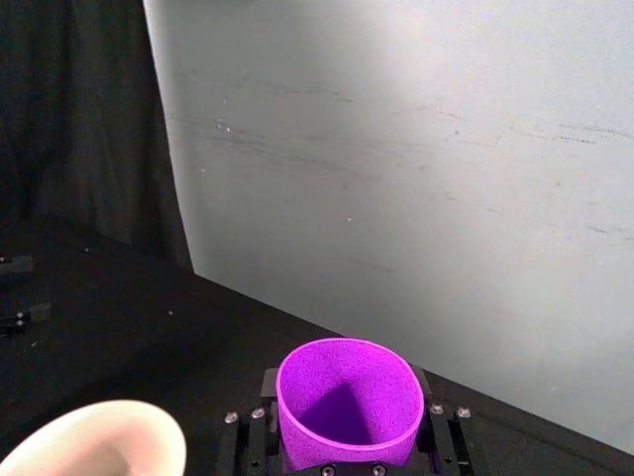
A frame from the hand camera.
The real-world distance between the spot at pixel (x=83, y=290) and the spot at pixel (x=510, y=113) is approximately 0.72 m.
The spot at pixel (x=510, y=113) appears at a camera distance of 0.60 m.
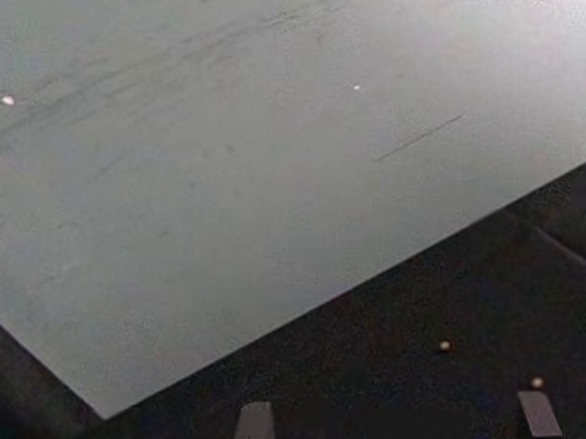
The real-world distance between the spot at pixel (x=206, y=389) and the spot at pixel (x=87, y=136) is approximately 0.34 m.
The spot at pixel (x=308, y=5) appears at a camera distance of 0.64 m.
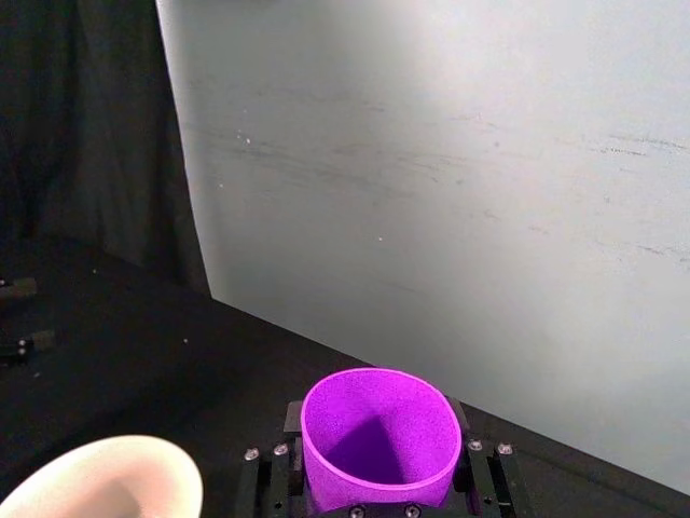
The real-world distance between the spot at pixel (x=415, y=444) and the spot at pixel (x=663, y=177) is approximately 0.60 m.
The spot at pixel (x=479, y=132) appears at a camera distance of 0.66 m.
